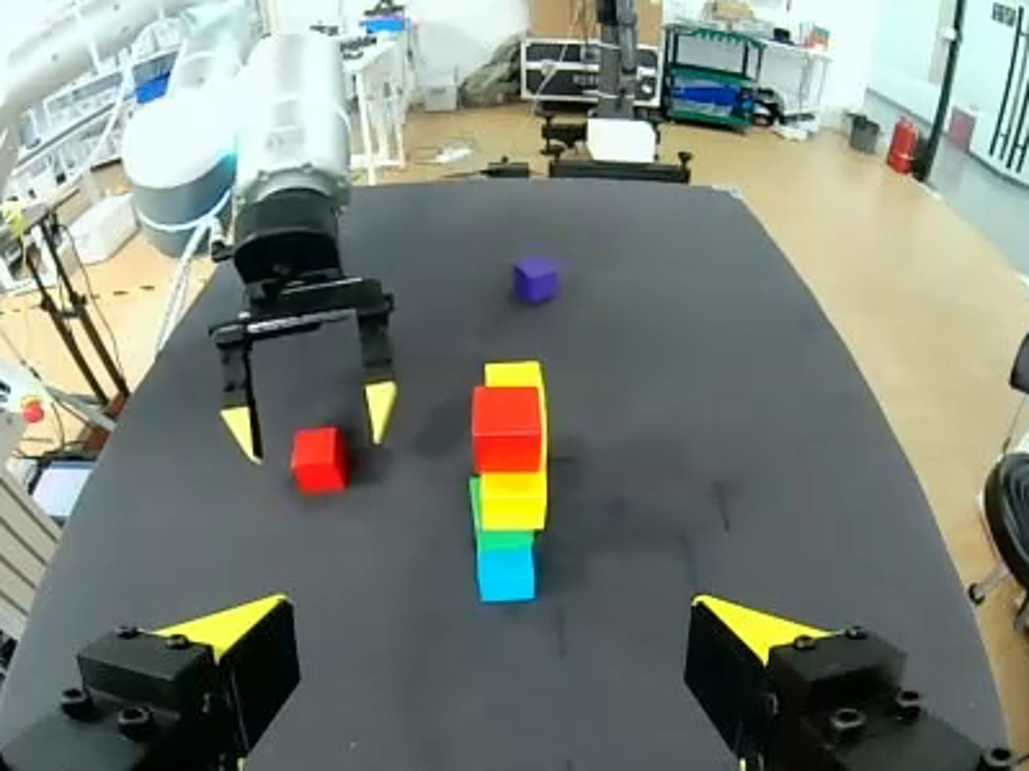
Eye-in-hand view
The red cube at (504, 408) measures 1.2 in across.
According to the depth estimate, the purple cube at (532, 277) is 19.0 in from the camera.
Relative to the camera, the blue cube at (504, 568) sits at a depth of 11.4 in.
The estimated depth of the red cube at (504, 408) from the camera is 9.6 in.
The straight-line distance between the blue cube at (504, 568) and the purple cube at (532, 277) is 11.2 in.
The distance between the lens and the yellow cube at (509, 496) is 10.0 in.
